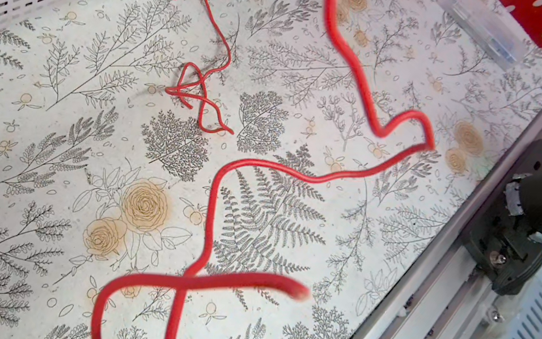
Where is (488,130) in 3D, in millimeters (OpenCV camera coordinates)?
(239, -44, 517)

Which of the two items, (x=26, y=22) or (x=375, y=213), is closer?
(x=26, y=22)

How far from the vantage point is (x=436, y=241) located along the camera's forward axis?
428mm

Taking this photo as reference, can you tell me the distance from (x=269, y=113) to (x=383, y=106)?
140 millimetres

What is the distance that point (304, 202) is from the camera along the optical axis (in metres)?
0.364

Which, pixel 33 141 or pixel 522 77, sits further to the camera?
pixel 522 77

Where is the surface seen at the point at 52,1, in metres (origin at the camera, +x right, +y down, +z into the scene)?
(-0.177, -0.129, 0.274)

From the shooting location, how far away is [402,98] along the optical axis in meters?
0.465

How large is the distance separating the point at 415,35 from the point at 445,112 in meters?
0.094

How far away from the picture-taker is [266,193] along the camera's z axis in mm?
348

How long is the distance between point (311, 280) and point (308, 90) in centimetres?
17.4

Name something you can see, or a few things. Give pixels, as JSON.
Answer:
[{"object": "smaller red cable", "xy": [201, 82]}]

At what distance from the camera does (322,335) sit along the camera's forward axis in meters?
0.336

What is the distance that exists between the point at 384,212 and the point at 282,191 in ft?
0.357

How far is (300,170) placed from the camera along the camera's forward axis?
1.222 ft

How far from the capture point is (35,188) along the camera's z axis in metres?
0.251

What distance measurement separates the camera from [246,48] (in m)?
0.384

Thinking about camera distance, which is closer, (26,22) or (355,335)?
(26,22)
